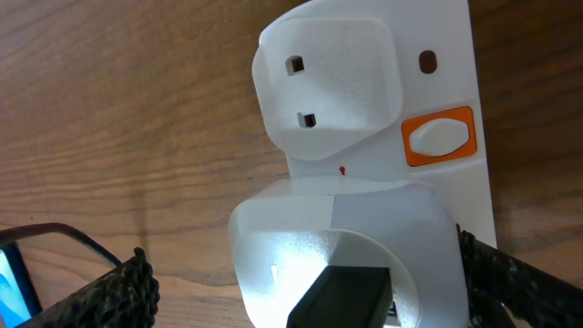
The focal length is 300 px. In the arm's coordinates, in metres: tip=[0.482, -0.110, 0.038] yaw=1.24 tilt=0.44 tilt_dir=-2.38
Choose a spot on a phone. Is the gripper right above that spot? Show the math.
Phone: pixel (19, 300)
Going straight down, the gripper lands at: (288, 271)
Error right in the image ~ -0.305 m
Error up in the image ~ -0.142 m
Image right, in the arm's axes = (cos(yaw), sin(yaw)) = (cos(1.24), sin(1.24)) = (0.325, 0.946)
Image up, in the arm's axes = (-sin(yaw), cos(yaw)) = (-0.946, 0.325)
Move = error right * image right + error up * image up = -0.305 * (0.325, 0.946) + (-0.142) * (-0.946, 0.325) = (0.035, -0.335) m
Goal = tip + move = (0.482, -0.110) + (0.035, -0.335) = (0.517, -0.445) m
Length of the move = sqrt(0.035**2 + (-0.335)**2) = 0.337 m
Lined up (within 0.02 m)? 0.337 >= 0.02, so no
